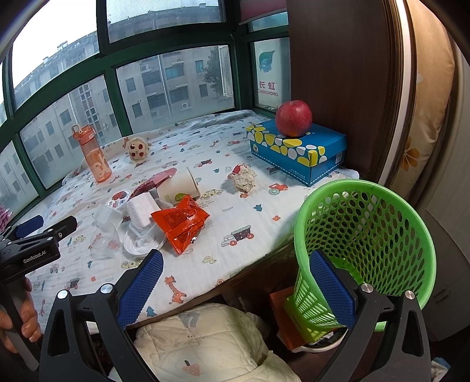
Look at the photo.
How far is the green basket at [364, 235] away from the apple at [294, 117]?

0.308 m

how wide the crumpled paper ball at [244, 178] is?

0.056 m

